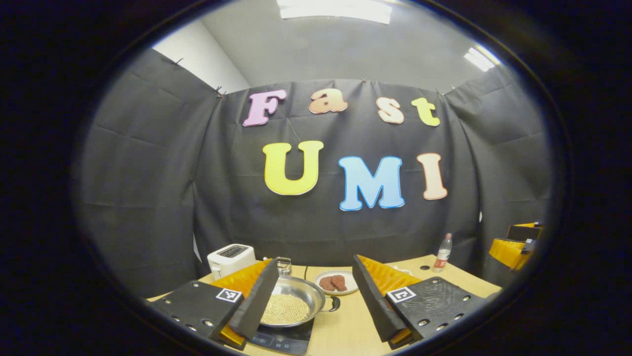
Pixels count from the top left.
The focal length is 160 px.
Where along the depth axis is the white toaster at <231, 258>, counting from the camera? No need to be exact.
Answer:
Looks like 49 cm.
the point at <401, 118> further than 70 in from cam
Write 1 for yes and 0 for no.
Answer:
0
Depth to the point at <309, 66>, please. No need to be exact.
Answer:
It's roughly 181 cm from the lens.
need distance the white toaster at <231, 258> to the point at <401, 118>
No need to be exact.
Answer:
Just about 133 cm.
